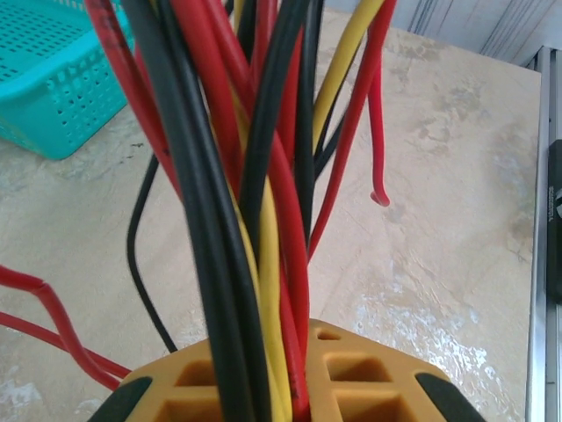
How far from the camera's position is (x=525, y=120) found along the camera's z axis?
0.400 meters

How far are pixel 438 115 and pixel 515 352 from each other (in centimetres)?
25.8

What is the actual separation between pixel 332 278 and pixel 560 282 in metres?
0.189

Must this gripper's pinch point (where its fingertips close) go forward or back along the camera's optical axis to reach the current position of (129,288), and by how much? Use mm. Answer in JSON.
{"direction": "forward", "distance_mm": 163}

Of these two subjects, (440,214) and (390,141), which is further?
(390,141)

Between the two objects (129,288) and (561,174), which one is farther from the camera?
(561,174)

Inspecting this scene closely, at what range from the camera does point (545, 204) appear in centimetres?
33.2

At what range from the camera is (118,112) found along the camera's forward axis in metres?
0.358

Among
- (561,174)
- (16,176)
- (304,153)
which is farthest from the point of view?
(561,174)

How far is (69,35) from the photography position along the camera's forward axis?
1.369ft

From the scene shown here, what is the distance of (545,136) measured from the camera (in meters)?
0.387

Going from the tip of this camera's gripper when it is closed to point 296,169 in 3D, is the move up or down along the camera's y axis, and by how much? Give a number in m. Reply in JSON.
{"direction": "up", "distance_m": 0.042}

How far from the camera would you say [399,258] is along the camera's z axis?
287 mm

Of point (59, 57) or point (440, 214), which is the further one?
point (440, 214)

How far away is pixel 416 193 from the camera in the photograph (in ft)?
1.073

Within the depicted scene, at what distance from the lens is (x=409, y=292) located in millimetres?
271

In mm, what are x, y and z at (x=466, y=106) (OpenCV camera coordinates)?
(227, -122, 407)

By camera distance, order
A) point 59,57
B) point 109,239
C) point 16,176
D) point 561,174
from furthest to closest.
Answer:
1. point 561,174
2. point 16,176
3. point 109,239
4. point 59,57

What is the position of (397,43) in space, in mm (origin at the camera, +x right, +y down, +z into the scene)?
(167, -229, 472)

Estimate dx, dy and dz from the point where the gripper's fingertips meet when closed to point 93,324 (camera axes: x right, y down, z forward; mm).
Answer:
(-131, 48, 147)

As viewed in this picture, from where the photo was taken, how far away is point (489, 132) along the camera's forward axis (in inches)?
15.13

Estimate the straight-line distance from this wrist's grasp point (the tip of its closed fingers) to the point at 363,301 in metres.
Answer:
0.187

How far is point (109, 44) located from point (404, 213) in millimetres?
301

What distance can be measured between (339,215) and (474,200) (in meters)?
0.137

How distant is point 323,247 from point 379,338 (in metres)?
0.082

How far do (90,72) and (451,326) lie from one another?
13.65 inches

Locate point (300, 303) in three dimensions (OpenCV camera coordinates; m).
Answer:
(0.004, 0.018, 0.065)
